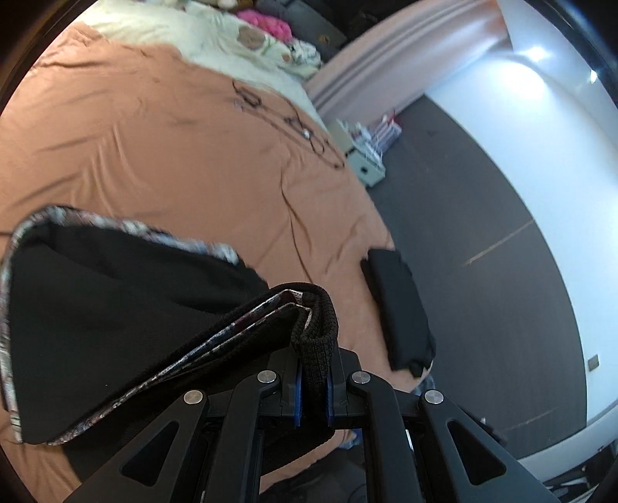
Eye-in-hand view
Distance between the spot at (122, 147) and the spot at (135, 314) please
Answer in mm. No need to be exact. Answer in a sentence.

The estimated distance from the spot at (135, 314) to the spot at (122, 147) is 270 mm.

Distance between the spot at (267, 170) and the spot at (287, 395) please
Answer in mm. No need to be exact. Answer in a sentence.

The estimated distance from the spot at (287, 395) to the spot at (267, 170) is 463 mm.

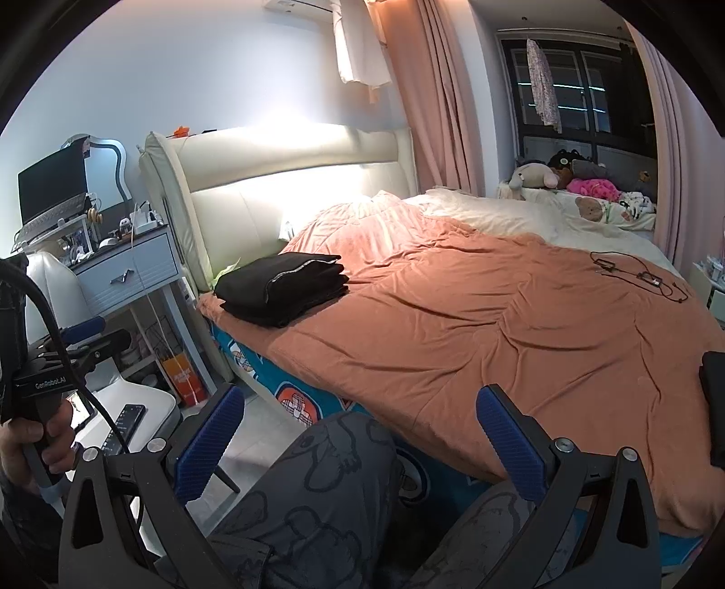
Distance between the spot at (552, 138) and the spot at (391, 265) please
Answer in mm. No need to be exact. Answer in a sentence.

The estimated distance from the spot at (391, 265) to the spot at (552, 138) is 2178 mm.

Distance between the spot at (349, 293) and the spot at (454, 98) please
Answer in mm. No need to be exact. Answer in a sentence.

The estimated distance from the spot at (454, 98) to the spot at (349, 293) is 1568 mm.

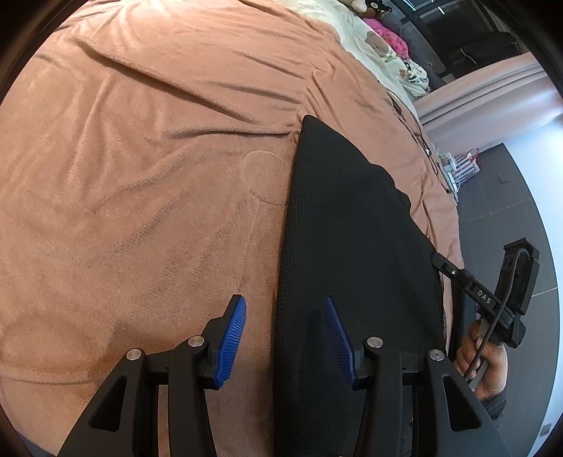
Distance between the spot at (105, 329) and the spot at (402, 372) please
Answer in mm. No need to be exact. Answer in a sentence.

The estimated distance from the spot at (402, 372) to the spot at (105, 329) is 131 mm.

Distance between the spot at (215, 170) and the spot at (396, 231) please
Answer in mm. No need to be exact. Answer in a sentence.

The estimated distance from the spot at (396, 231) to the spot at (215, 170) is 182 mm.

